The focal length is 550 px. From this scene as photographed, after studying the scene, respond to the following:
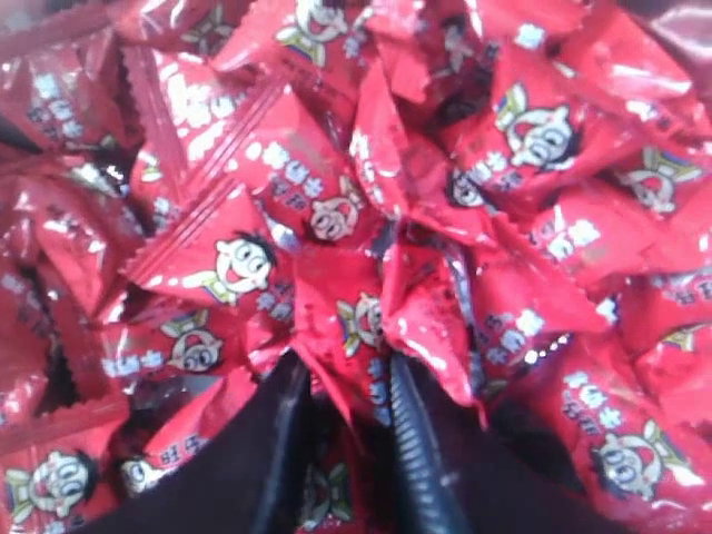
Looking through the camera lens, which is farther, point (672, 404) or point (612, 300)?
point (612, 300)

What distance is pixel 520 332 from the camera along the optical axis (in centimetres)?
10.8

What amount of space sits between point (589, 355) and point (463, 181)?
44mm

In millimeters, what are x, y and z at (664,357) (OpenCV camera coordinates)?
(62, 23, 111)

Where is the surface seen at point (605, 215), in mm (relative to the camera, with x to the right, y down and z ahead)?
(47, -5, 103)

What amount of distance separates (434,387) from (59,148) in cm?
9.4

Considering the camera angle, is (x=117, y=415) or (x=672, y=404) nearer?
(x=672, y=404)

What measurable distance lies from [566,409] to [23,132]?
12.6 centimetres

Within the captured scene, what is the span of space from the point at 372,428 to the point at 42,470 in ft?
0.220

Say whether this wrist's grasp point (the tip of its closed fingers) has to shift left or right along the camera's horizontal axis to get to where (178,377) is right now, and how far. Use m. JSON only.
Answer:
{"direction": "left", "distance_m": 0.040}

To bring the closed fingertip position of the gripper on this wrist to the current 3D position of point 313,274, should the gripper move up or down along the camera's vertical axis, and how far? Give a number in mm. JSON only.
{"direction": "up", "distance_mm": 26}

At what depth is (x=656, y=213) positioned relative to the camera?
0.341ft

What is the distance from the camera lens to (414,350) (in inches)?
3.79

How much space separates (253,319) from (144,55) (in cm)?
5.8

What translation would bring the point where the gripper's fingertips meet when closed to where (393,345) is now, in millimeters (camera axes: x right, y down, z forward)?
(8, -13, -21)

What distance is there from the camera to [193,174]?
4.36 inches

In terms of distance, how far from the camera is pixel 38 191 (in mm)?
108

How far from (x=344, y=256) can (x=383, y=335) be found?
0.063ft

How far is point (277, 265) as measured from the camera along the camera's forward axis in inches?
4.44

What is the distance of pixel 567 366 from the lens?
114 mm

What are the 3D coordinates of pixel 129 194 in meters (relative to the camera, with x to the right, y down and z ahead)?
(-0.050, -0.011, 0.122)

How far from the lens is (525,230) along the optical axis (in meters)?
0.108

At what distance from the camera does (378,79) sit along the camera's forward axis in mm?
100

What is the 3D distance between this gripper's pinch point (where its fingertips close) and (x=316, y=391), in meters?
0.018

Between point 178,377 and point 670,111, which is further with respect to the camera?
point 178,377
